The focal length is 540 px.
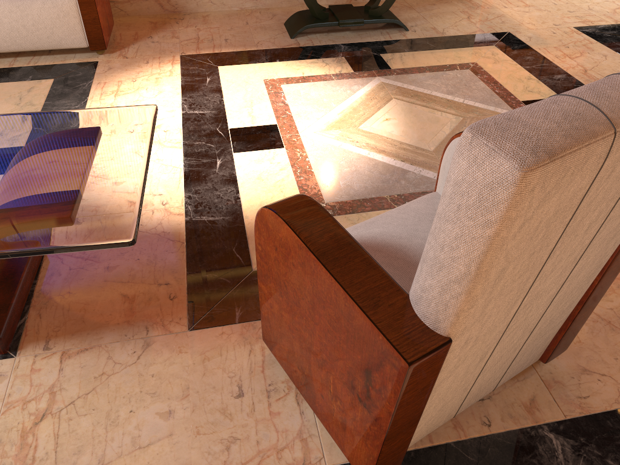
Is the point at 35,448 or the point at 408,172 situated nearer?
the point at 35,448

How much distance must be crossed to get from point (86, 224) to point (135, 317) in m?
0.51

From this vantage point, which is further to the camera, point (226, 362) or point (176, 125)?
point (176, 125)

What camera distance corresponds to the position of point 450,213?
80cm

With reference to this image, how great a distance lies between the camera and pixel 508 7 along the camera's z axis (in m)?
4.25

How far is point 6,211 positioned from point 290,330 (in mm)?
771

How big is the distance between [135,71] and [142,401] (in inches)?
91.3

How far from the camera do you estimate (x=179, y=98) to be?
2955 millimetres

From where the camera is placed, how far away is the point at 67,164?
4.97 ft

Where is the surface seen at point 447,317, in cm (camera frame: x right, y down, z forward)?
(23, 18, 91)

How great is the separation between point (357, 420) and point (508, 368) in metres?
0.45

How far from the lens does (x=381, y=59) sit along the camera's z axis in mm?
3409

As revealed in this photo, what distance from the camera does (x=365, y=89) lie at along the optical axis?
3053mm

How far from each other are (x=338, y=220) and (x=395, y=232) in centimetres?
67

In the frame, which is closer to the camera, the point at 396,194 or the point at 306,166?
the point at 396,194

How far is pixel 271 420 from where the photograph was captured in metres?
1.43

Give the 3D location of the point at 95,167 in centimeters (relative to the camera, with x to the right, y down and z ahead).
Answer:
(-60, -12, 151)

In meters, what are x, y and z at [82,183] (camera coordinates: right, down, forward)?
(-0.61, -0.07, 1.44)

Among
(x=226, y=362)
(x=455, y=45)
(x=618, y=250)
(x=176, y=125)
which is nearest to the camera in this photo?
(x=618, y=250)

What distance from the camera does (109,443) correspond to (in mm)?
1377

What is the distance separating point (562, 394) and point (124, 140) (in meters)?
1.46

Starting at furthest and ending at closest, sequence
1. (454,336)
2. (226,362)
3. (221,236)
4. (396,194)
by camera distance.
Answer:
(396,194)
(221,236)
(226,362)
(454,336)

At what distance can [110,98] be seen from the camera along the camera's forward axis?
9.67 ft
